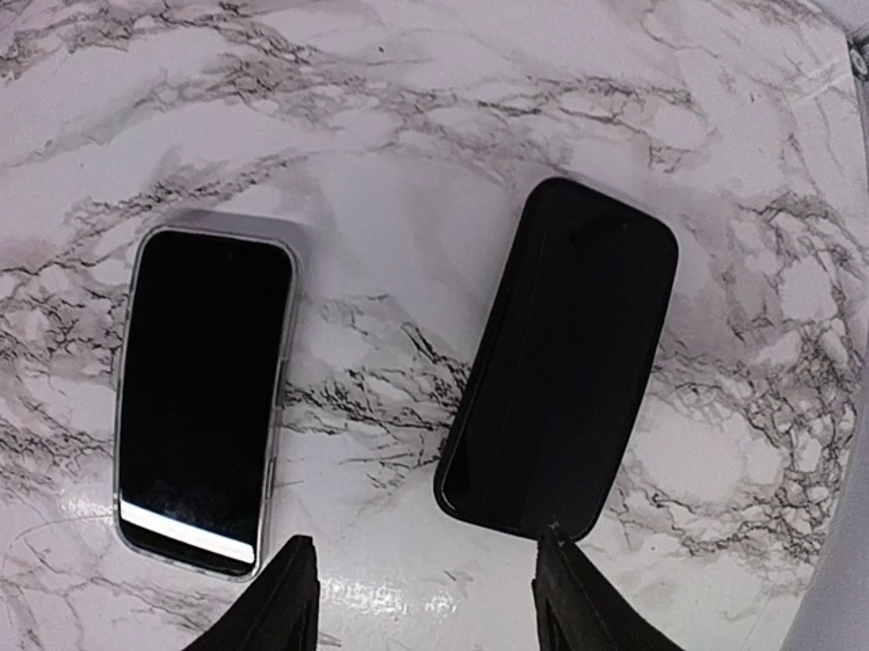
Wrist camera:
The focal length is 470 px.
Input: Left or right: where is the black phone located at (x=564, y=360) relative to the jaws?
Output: Right
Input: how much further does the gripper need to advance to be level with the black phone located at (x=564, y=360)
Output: Approx. 10.0 cm
